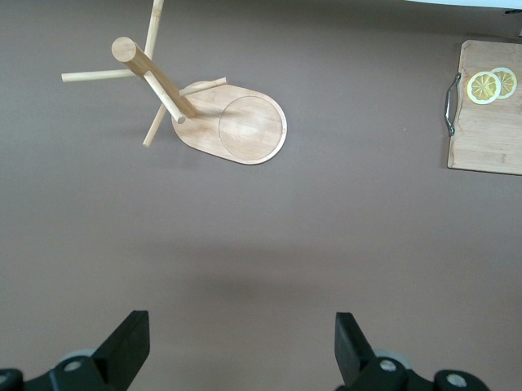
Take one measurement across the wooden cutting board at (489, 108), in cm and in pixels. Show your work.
Actual size ≈ 23.6 cm
Endpoints: (484, 171), (495, 42)
Apparent size = √((495 - 484)² + (171 - 42)²) = 129 px
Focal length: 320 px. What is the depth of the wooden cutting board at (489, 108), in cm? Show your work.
Depth = focal length × actual size / apparent size = 320 × 23.6 / 129 = 58.5 cm
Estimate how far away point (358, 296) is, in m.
0.62
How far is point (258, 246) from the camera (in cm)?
61.7
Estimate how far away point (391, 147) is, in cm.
60.3
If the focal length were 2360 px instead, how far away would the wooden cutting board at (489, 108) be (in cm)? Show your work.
Depth = focal length × actual size / apparent size = 2360 × 23.6 / 129 = 431.8 cm
